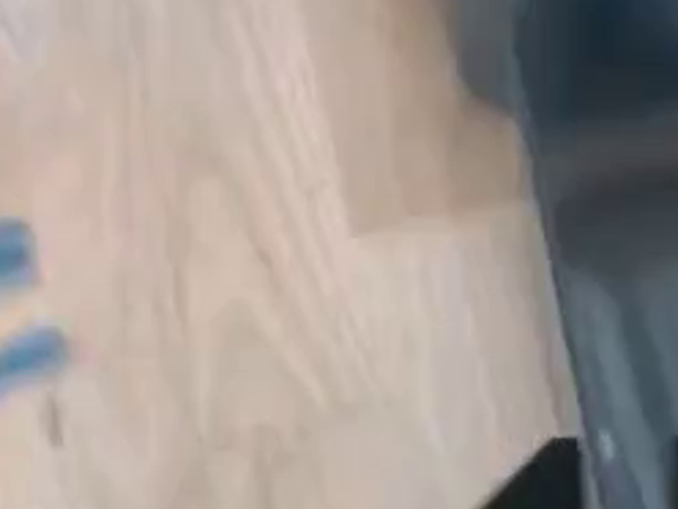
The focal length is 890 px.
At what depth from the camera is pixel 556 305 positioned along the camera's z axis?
0.223 m

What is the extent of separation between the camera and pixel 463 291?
0.229 metres

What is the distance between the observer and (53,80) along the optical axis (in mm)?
275

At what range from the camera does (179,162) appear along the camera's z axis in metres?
0.258

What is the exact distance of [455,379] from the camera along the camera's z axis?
21.9 centimetres

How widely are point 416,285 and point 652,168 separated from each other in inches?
2.86

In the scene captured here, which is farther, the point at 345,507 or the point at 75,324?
the point at 75,324

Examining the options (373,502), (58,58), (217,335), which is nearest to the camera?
(373,502)

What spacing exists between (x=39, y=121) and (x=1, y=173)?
18 millimetres

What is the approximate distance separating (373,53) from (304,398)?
104 millimetres

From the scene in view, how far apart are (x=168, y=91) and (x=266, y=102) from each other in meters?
0.028

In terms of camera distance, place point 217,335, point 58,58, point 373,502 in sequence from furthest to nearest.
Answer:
point 58,58 → point 217,335 → point 373,502

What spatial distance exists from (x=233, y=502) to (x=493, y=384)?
0.067 metres

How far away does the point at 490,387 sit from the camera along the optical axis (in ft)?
0.711

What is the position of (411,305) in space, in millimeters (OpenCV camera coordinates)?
(19, 13, 230)

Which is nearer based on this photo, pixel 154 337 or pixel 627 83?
pixel 627 83

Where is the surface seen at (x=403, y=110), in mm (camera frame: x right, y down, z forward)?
(19, -40, 255)

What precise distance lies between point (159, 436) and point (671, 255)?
5.37 inches

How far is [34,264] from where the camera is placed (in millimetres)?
250

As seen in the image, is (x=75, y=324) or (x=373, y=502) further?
(x=75, y=324)

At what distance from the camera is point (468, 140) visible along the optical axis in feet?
0.815

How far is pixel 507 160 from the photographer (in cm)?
24.4

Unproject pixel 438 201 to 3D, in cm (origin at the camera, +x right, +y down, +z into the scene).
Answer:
(2.7, -1.4, 24.1)
